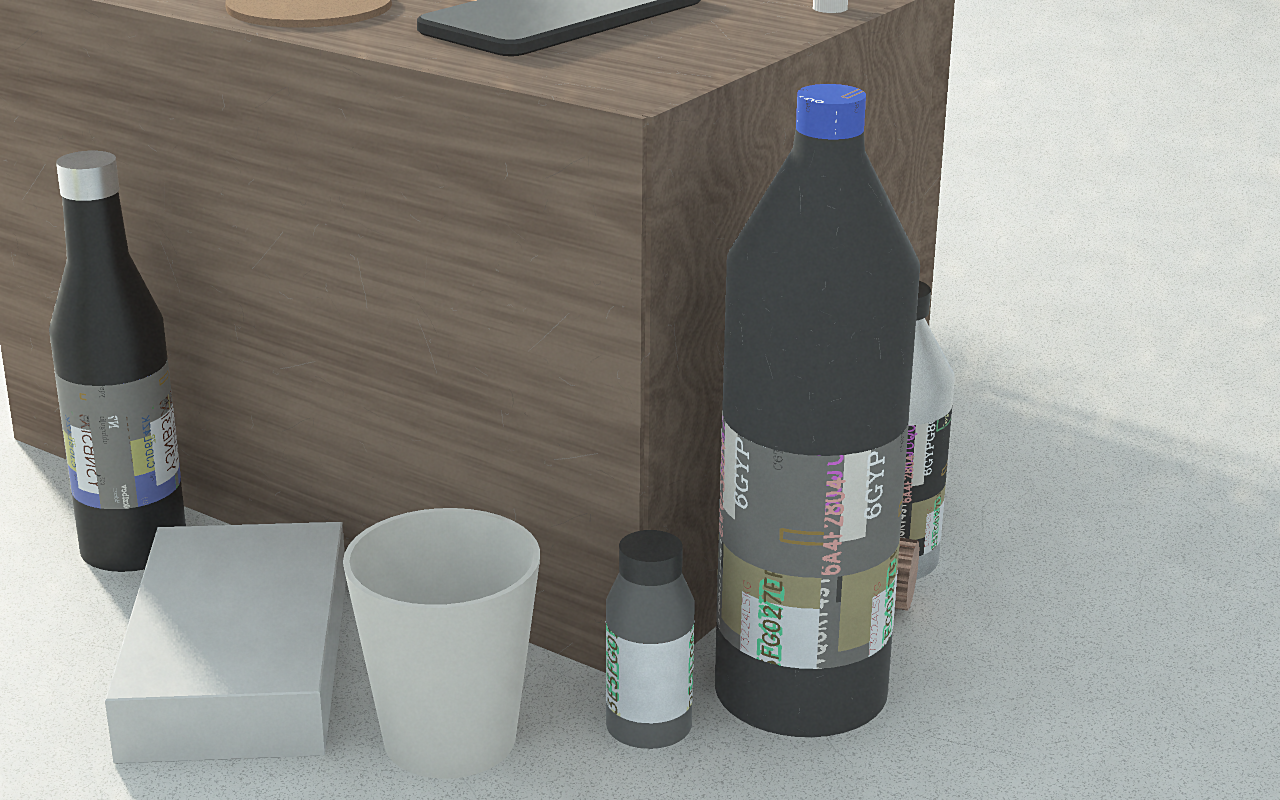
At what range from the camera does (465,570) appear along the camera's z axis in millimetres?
944

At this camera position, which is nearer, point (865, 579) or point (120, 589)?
point (865, 579)

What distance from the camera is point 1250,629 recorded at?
3.395 ft

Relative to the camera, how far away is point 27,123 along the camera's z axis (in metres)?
1.102

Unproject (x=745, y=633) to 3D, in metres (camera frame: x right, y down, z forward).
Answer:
(0.051, 0.113, 0.934)

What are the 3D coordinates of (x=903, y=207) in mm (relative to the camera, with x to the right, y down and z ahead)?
(149, -109, 1097)

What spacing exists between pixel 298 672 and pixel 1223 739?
450mm

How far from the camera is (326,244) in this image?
3.271 ft

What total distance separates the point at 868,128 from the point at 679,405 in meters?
0.204

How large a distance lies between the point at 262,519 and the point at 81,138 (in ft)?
0.776

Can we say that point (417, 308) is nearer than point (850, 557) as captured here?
No

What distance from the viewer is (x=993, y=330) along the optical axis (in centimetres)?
138.9

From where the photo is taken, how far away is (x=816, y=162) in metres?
0.846

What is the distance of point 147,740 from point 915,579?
415mm

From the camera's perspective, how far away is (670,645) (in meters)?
0.912

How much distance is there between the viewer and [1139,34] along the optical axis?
211.1cm

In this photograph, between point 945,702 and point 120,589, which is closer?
point 945,702
